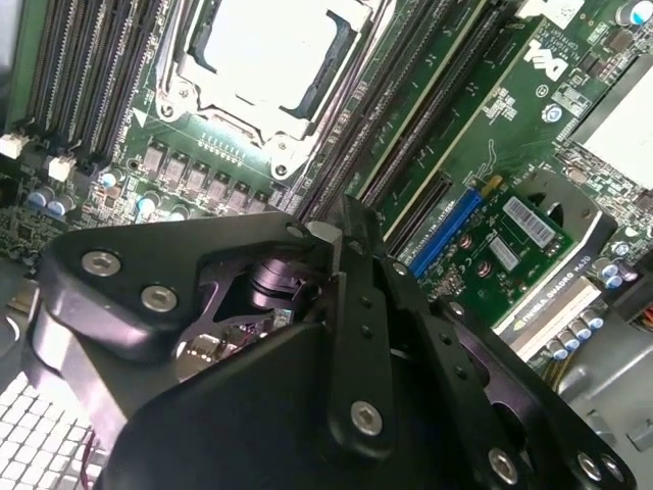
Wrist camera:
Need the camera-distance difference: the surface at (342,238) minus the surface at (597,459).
~46 millimetres
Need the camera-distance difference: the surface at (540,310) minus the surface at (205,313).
~50 millimetres
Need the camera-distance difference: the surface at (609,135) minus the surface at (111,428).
~111 millimetres
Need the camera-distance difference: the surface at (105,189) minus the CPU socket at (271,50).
~35 millimetres
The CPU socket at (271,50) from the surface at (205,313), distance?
~113 millimetres
